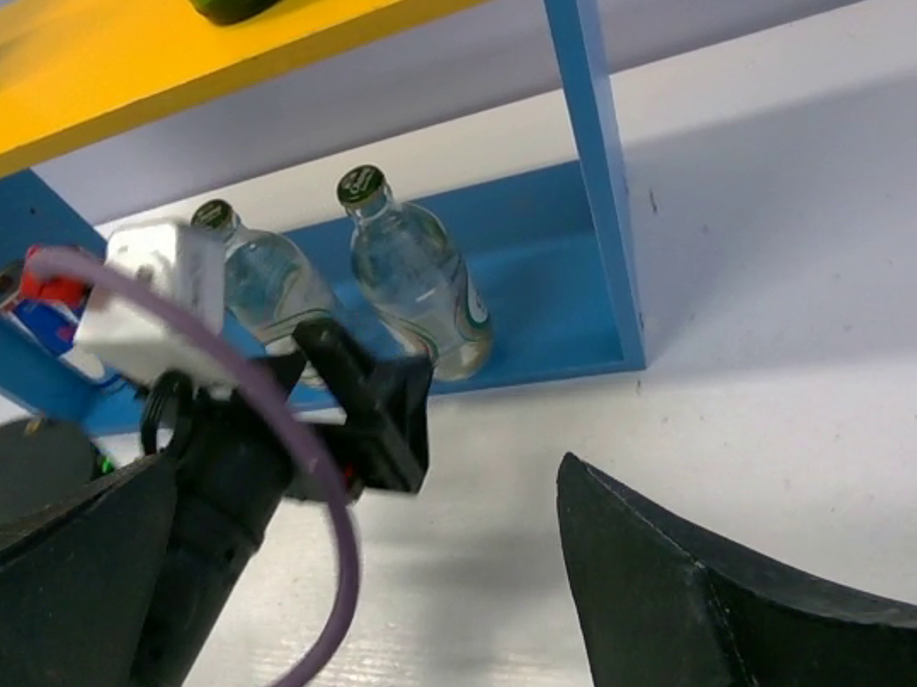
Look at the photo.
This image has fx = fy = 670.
Please say distance from gripper finger tip until the cap at (363,182).
I'd put it at 241 mm.
Which is nearer the gripper, the bottle at (412,274) or the yellow board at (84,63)?
Closer one's the bottle.
